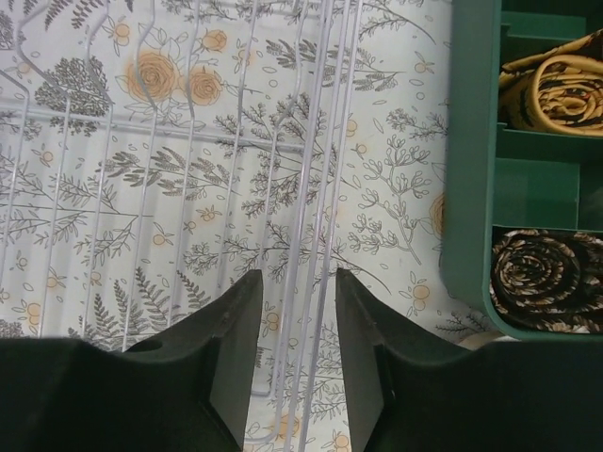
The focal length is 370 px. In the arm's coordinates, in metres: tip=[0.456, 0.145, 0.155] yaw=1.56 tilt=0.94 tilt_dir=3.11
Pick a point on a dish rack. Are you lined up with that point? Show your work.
Dish rack: pixel (109, 292)
Spot straight below the gripper: (296, 267)
Offset right in the image: about -0.143 m
Offset up in the image: about -0.020 m
Image right, in the arm's axes = (cos(yaw), sin(yaw)) = (cos(1.56), sin(1.56)) = (0.011, 1.000)
Image up, in the arm's axes = (-sin(yaw), cos(yaw)) = (-1.000, 0.011)
Move = offset right * image right + offset up * image up = -0.143 * (0.011, 1.000) + (-0.020) * (-1.000, 0.011) = (0.018, -0.143) m
New position = tip + move = (0.456, 0.145) + (0.018, -0.143) = (0.474, 0.002) m
Distance to move = sqrt(0.018^2 + (-0.143)^2) = 0.144 m
Lined up (within 0.02 m)? 0.144 >= 0.02, so no
